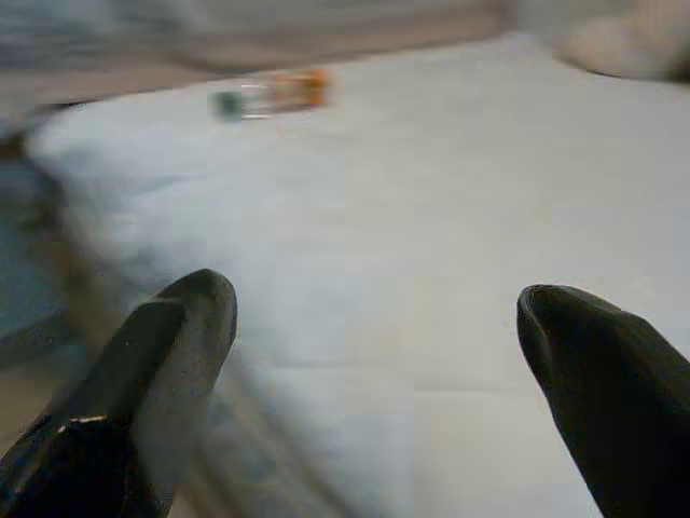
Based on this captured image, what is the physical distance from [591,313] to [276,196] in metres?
0.39

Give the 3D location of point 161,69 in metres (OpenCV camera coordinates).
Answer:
(-0.344, -0.347, 0.819)

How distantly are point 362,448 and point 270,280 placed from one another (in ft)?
0.49

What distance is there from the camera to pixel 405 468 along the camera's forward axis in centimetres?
24.5

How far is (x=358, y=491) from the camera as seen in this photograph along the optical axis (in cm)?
24.9

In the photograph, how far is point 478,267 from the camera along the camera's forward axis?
1.207 feet

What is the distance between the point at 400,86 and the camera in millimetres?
794

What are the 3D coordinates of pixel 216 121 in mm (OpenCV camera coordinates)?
(-180, -187, 613)

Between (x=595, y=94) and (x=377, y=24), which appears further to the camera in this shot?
(x=377, y=24)

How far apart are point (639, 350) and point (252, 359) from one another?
0.896ft

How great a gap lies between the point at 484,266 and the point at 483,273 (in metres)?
0.01

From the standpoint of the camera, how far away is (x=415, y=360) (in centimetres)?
28.9

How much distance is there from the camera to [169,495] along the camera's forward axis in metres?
0.07

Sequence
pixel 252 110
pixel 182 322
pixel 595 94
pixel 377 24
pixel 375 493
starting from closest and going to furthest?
pixel 182 322, pixel 375 493, pixel 252 110, pixel 595 94, pixel 377 24

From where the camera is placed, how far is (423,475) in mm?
241

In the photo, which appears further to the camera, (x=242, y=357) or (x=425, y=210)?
(x=425, y=210)

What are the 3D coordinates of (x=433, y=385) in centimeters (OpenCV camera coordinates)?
(5.6, 8.2, 27.5)

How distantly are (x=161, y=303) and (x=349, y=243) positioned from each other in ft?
1.02

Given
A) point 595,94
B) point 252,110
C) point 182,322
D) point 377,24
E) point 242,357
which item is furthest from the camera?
point 377,24

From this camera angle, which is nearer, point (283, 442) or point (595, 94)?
point (283, 442)

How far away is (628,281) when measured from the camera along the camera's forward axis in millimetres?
364

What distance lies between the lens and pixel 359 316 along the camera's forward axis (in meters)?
0.32

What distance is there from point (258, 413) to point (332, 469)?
0.07m
